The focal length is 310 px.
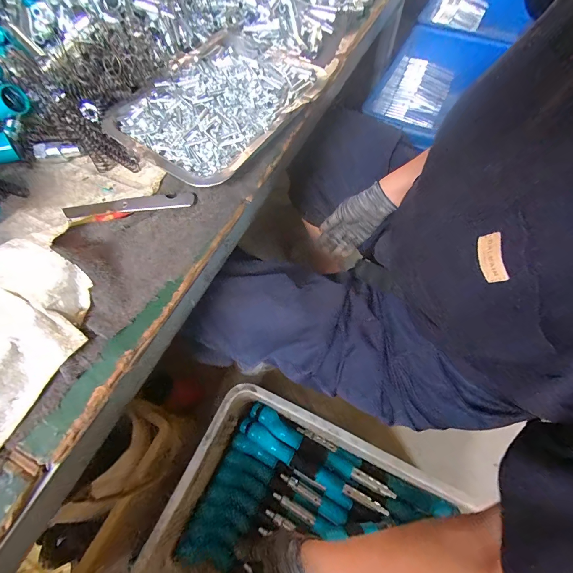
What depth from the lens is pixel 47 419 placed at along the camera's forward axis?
0.254 metres

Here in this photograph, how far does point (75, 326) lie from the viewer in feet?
0.906

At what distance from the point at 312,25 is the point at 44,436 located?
61.5 centimetres

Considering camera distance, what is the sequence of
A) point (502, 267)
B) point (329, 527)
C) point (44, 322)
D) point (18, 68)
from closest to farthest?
point (502, 267)
point (44, 322)
point (18, 68)
point (329, 527)

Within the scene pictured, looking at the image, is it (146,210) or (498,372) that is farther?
(146,210)

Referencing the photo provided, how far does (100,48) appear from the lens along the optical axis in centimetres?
35.8

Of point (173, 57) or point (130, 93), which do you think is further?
point (173, 57)

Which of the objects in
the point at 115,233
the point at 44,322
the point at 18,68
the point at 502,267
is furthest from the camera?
the point at 18,68

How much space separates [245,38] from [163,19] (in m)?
0.111

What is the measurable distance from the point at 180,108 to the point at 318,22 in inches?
10.98

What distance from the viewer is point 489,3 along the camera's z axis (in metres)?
0.938

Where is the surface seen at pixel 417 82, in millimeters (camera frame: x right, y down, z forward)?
(362, -562, 848)

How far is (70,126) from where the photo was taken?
36.4 centimetres

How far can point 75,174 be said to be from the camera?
37.0cm

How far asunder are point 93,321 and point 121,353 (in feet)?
0.134

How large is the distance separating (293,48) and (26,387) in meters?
0.516

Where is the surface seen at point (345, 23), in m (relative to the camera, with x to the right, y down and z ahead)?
(0.093, -0.420, 0.490)

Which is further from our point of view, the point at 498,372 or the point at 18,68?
the point at 18,68

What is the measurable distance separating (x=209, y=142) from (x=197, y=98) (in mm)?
73

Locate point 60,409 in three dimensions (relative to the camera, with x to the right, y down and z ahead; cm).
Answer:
(-19.0, 10.4, 25.8)

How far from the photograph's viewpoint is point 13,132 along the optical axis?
37.7cm

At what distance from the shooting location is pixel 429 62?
0.839m

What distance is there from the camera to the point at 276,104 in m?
0.380
